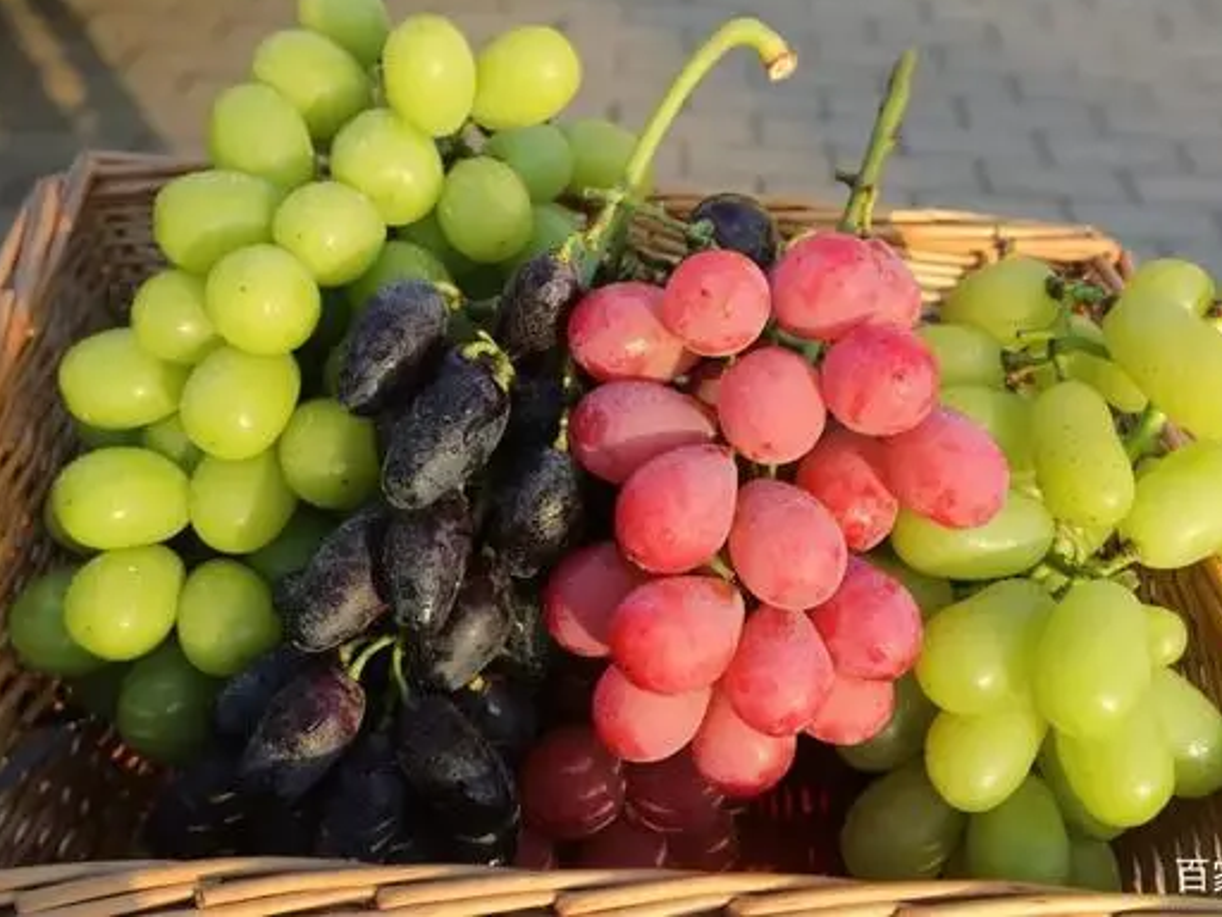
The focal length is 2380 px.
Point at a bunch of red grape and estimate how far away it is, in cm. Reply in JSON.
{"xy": [760, 497], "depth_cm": 43.4}
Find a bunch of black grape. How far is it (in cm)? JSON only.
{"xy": [409, 602], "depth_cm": 43.6}
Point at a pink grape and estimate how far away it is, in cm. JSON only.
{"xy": [633, 426], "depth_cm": 44.0}
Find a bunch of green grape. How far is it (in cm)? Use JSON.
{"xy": [275, 335], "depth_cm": 48.0}
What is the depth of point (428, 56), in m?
0.50
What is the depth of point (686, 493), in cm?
42.3
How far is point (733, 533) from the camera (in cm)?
43.2
